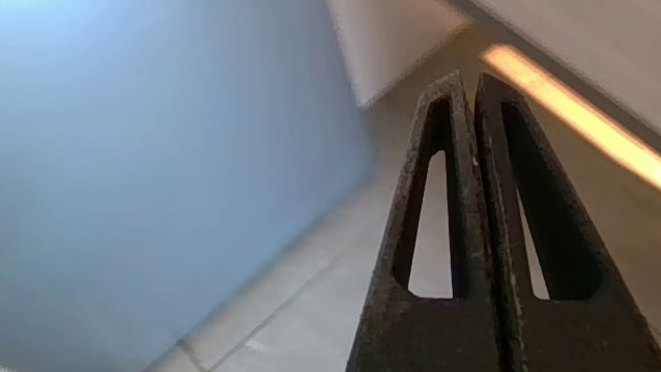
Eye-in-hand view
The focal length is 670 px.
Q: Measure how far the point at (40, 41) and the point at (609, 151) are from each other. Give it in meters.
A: 1.017
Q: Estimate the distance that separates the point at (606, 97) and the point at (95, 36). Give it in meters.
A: 0.514
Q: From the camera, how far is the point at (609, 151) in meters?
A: 1.270
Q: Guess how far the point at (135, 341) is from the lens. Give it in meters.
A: 1.166
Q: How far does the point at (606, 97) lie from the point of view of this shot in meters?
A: 0.409
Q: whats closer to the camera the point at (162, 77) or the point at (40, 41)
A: point at (40, 41)
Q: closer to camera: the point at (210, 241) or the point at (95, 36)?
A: point at (95, 36)
